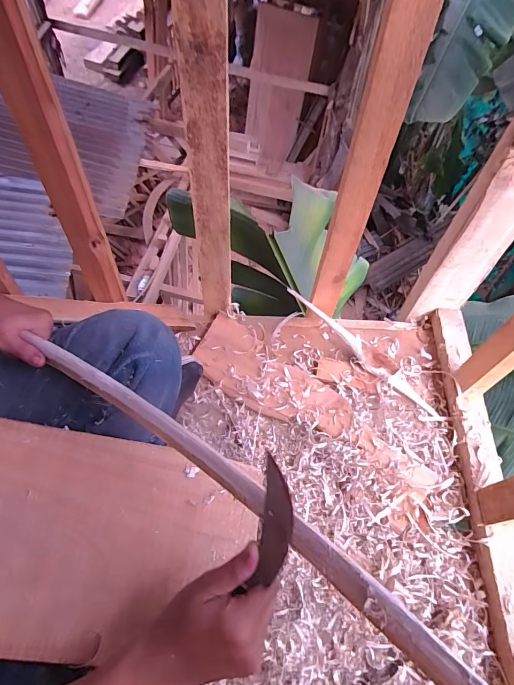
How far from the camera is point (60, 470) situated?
0.379m

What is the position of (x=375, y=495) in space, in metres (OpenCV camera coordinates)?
(0.177, 0.230, 0.537)

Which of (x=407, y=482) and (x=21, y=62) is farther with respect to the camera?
(x=407, y=482)

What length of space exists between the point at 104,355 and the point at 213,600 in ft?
0.930

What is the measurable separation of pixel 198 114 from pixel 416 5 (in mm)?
237

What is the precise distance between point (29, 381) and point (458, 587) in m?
0.610

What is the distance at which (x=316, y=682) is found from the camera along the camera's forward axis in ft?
1.383

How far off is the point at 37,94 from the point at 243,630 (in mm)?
584

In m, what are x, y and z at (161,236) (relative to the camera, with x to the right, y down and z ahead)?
(-0.538, -0.592, 2.255)

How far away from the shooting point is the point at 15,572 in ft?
1.105

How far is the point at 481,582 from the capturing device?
489 millimetres

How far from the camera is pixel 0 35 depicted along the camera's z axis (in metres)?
0.430

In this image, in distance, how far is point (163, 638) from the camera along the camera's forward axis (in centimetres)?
26.0

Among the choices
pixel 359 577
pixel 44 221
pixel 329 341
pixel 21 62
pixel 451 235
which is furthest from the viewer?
pixel 44 221

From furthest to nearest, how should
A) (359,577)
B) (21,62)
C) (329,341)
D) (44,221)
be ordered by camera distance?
(44,221), (329,341), (21,62), (359,577)

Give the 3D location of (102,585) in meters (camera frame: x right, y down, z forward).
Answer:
(-0.144, 0.229, 0.339)

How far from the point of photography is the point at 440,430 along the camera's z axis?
61.2cm

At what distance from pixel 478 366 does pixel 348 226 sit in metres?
0.288

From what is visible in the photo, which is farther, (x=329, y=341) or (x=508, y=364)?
(x=329, y=341)

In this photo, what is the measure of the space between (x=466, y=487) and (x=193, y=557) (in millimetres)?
427

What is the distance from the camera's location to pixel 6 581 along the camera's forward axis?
333 mm

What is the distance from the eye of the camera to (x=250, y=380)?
25.70 inches
